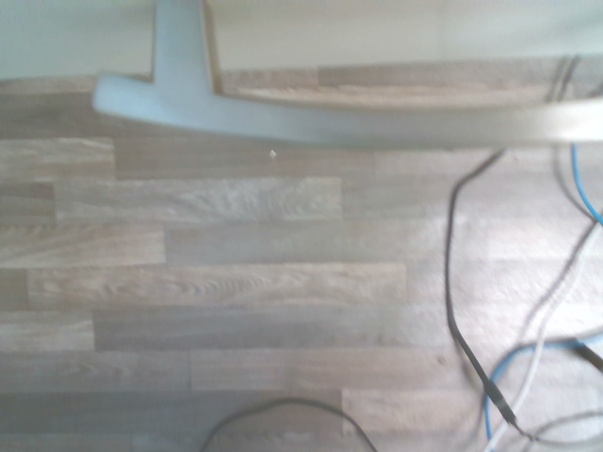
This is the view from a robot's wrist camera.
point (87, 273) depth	0.882 m
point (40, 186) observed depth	0.872 m
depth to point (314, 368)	0.883 m
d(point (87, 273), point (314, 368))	0.378 m
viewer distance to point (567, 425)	0.879 m
